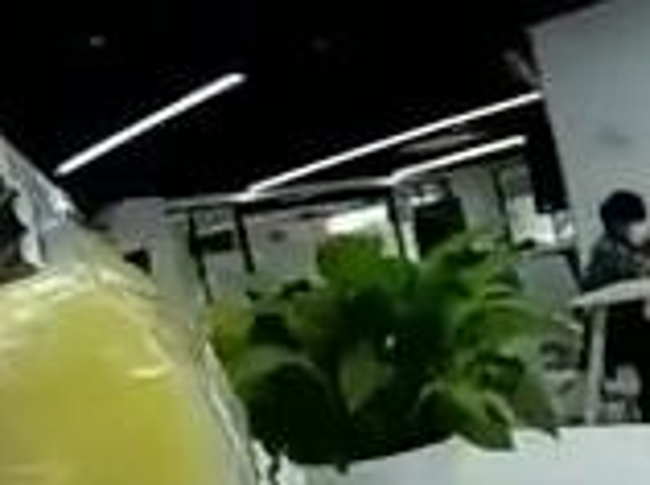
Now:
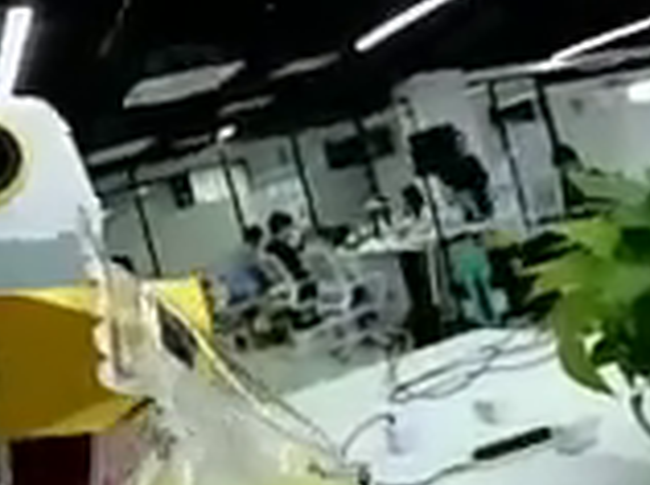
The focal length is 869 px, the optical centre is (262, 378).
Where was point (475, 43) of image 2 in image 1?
[175, 171]
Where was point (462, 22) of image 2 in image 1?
[163, 150]
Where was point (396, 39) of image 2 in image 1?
[98, 164]
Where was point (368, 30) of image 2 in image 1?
[71, 155]
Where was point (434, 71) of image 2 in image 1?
[134, 200]
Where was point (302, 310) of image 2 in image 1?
out of view
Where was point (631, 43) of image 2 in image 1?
[331, 175]
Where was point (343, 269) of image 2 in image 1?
hidden
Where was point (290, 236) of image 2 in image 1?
out of view
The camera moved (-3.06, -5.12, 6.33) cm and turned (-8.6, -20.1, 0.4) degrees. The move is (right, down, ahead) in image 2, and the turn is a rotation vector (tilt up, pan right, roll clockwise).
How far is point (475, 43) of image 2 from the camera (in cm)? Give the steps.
Same point in image 1: (175, 171)
Lens distortion: too large to triangulate
Depth by eye ≈ 569.6 cm
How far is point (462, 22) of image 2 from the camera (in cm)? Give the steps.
Same point in image 1: (163, 150)
Lens distortion: too large to triangulate
Depth by eye ≈ 567.1 cm
